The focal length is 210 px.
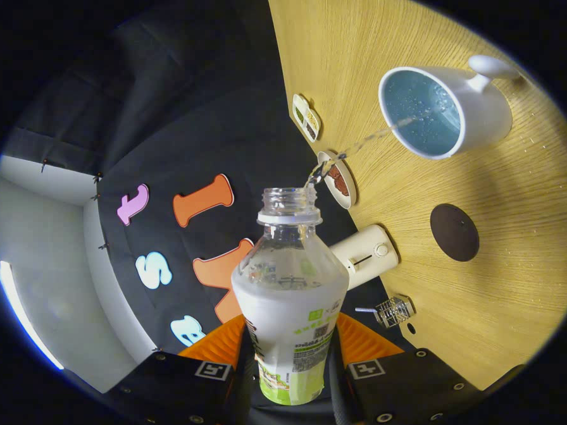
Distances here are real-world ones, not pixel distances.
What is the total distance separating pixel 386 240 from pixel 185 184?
86.2cm

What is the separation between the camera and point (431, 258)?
1.007ft

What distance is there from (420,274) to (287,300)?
433mm

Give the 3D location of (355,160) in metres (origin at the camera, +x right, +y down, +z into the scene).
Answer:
(0.166, -0.142, 0.452)

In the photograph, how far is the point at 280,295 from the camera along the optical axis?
0.259 feet

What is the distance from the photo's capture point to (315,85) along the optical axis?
40.1 cm

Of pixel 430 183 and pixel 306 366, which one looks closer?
pixel 306 366

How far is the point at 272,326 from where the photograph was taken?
84 millimetres

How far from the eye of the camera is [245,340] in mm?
98

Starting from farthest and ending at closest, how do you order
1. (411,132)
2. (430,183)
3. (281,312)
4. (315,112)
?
(315,112) → (430,183) → (411,132) → (281,312)

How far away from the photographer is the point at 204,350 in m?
0.081

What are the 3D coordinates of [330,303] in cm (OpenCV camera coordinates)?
(2.1, 4.7, 8.4)

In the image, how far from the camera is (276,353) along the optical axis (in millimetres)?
90

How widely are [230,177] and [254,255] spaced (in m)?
0.803

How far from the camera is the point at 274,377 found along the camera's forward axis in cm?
10.0

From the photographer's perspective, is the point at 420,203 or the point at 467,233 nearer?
the point at 467,233

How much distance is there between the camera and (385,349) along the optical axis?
2.94 inches

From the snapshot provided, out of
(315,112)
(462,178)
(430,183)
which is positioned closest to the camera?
(462,178)

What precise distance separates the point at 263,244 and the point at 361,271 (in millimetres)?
384

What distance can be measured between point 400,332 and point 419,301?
0.382 m

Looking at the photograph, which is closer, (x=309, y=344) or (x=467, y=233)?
(x=309, y=344)

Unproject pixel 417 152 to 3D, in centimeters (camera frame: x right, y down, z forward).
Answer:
(9.3, -5.0, 11.9)
